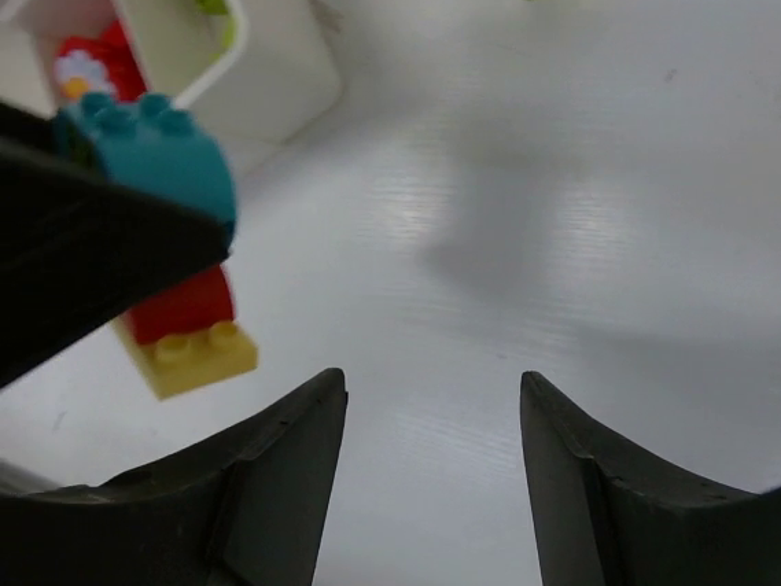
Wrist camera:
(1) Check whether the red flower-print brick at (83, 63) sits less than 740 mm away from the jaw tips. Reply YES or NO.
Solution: YES
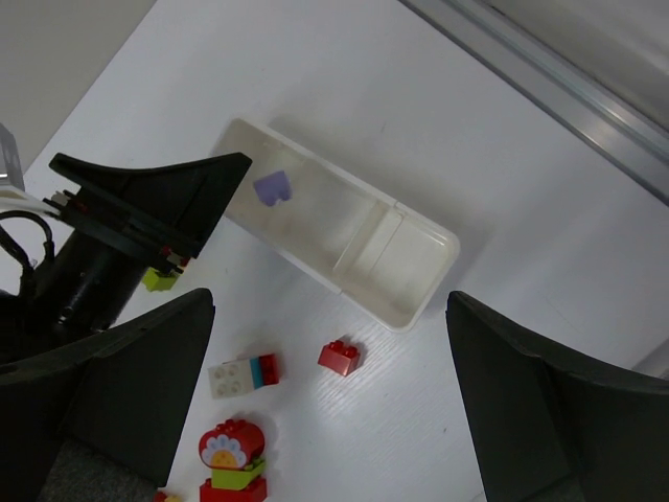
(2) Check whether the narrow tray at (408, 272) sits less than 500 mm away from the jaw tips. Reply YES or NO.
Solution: YES
